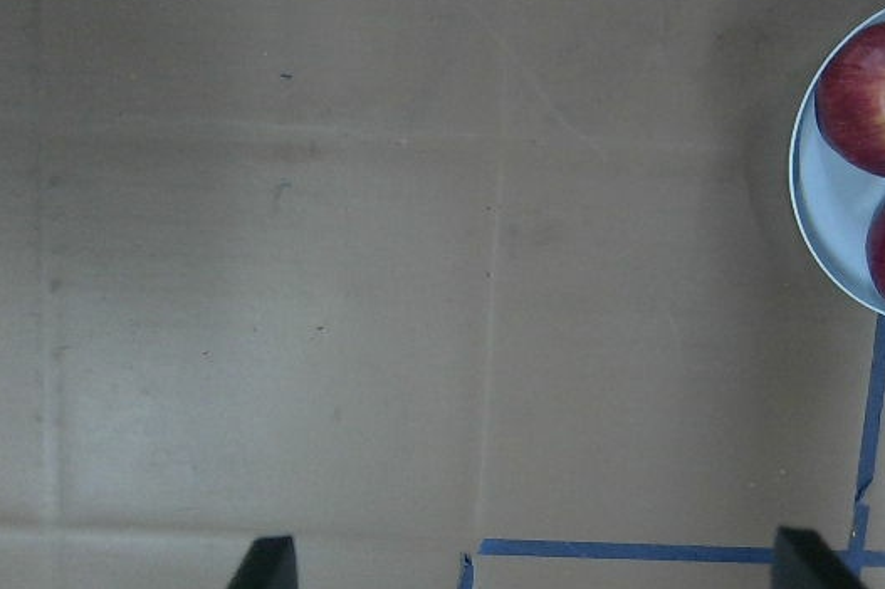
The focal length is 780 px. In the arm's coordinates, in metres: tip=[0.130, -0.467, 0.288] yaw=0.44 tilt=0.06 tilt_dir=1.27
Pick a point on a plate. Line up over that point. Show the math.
Plate: at (835, 195)
Where the gripper would land: (477, 344)
Offset right in the picture: about 0.202 m
Offset up in the picture: about 0.079 m
Picture right, in the arm's axes = (cos(yaw), sin(yaw)) = (cos(0.44), sin(0.44)) = (0.905, 0.426)
Picture up, in the arm's axes = (-sin(yaw), cos(yaw)) = (-0.426, 0.905)
Move = offset right * picture right + offset up * picture up = 0.202 * (0.905, 0.426) + 0.079 * (-0.426, 0.905) = (0.149, 0.158) m
Goal = tip + move = (0.130, -0.467) + (0.149, 0.158) = (0.279, -0.309) m
Distance to move = sqrt(0.149^2 + 0.158^2) = 0.217 m
Lined up to begin with (within 0.02 m)? 0.217 >= 0.02, so no
